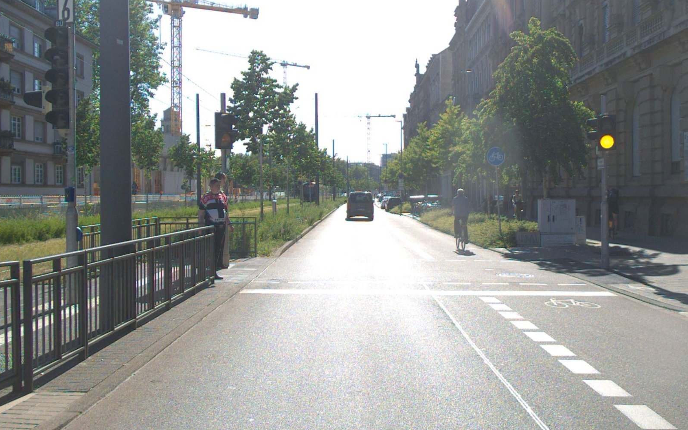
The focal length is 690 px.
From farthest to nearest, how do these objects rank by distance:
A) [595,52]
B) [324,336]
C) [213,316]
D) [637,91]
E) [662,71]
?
[595,52]
[637,91]
[662,71]
[213,316]
[324,336]

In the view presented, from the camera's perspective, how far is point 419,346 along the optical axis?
23.1 ft

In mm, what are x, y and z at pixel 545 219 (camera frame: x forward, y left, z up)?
(22069, -6476, -150)

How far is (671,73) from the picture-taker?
22.6 metres

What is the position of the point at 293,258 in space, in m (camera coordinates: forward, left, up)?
(17.34, 1.25, -1.02)

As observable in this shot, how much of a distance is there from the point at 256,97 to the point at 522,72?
29.7 ft

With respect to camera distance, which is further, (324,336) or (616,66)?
(616,66)

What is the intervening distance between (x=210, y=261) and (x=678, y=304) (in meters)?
7.34

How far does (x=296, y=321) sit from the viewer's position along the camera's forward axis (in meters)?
8.65

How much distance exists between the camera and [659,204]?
942 inches

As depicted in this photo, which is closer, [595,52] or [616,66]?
[616,66]

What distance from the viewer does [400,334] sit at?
7710mm

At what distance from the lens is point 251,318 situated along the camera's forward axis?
8.81m

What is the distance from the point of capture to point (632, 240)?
859 inches

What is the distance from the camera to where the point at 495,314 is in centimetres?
910

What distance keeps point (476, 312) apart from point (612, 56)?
2059 cm

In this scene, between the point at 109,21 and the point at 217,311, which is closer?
the point at 109,21

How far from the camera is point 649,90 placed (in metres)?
24.2

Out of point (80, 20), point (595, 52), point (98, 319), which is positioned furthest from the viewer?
point (595, 52)

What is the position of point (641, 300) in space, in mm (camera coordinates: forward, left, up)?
(10493, -4557, -1249)

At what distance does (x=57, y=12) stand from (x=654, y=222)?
2101cm

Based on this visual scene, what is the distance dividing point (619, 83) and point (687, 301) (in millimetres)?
19005

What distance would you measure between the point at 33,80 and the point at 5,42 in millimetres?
4682
